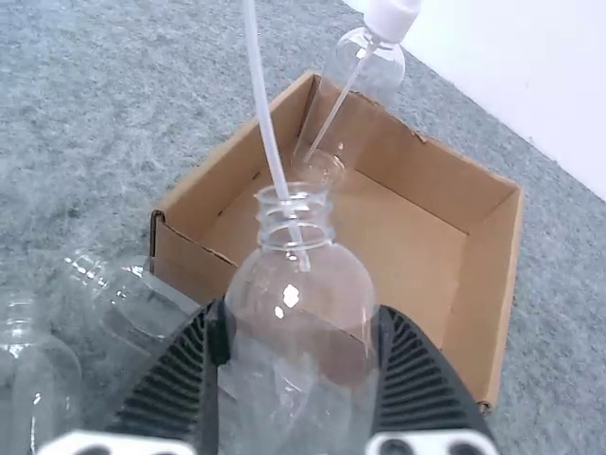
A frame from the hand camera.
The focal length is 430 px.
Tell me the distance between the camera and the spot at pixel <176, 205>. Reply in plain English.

208 millimeters or so.

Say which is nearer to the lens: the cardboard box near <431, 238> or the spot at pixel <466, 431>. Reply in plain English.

That's the spot at pixel <466, 431>.

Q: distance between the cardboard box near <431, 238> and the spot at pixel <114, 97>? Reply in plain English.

Approximately 244 millimeters.

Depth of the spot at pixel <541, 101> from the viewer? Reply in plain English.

424 millimeters.

